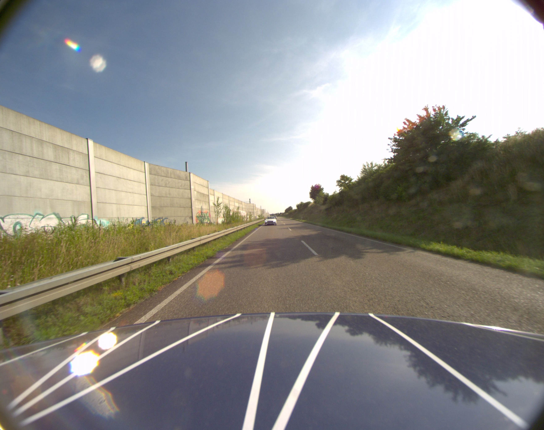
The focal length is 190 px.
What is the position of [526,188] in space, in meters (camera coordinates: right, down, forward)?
(11.45, -1.28, 8.64)

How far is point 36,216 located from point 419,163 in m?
26.5

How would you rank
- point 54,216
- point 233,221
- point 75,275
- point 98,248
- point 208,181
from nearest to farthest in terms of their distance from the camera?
point 75,275
point 98,248
point 54,216
point 208,181
point 233,221

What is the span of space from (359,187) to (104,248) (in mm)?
31050

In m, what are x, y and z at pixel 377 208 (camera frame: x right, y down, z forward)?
(11.47, -0.96, 21.00)

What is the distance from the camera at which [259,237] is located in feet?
48.0

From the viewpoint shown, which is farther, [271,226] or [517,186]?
[271,226]

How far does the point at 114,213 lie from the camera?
542 inches

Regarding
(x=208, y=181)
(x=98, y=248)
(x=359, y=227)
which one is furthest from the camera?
(x=208, y=181)

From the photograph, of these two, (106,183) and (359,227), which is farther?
(359,227)

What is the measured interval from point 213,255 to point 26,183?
32.4 ft

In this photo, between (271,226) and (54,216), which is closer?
(54,216)

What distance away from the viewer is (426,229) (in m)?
11.3

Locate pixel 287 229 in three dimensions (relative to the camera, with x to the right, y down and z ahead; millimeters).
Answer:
(1604, 1410, 21736)

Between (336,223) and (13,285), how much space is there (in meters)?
27.7

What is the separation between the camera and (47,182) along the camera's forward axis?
9955mm

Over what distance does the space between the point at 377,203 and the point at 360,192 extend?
3919 millimetres

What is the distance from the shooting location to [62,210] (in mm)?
10557

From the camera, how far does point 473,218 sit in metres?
9.48

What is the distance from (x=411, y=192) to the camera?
16393 mm

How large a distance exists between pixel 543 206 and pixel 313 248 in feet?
29.6

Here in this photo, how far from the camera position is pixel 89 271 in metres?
5.70

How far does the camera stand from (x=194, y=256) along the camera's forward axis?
803 cm
